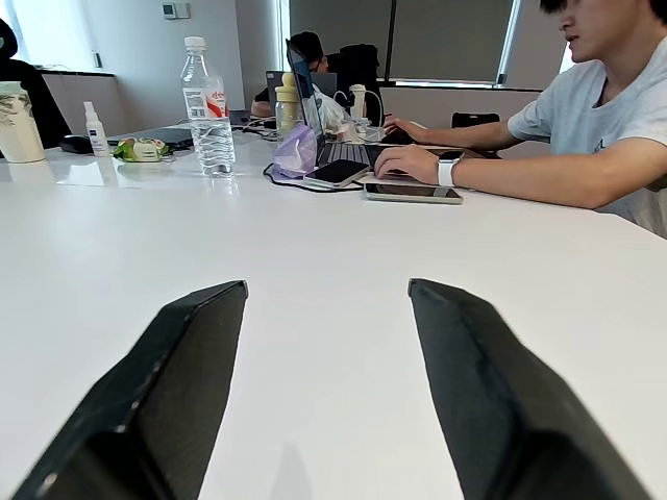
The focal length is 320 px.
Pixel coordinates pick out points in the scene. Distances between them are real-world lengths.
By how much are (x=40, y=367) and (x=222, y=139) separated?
49.3cm

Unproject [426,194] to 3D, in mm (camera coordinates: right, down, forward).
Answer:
(164, -129, 551)

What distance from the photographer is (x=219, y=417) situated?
82 millimetres

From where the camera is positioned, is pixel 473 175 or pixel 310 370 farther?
pixel 473 175

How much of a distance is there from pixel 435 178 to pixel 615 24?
1.412ft

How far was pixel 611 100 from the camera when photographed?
64.4cm

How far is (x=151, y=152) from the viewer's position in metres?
0.713

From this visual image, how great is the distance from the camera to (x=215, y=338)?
0.261 feet

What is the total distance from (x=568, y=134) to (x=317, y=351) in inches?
34.33

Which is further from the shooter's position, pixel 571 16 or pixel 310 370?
pixel 571 16

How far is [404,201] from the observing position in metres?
0.540

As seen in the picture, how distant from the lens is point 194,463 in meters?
0.068

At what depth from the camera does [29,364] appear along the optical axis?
20.0 centimetres

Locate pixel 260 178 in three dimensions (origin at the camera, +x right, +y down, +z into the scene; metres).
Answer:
(-0.147, -0.183, 0.645)

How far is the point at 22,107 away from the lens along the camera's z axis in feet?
2.086

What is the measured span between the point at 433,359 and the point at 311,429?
0.110m

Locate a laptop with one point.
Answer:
[341,152]
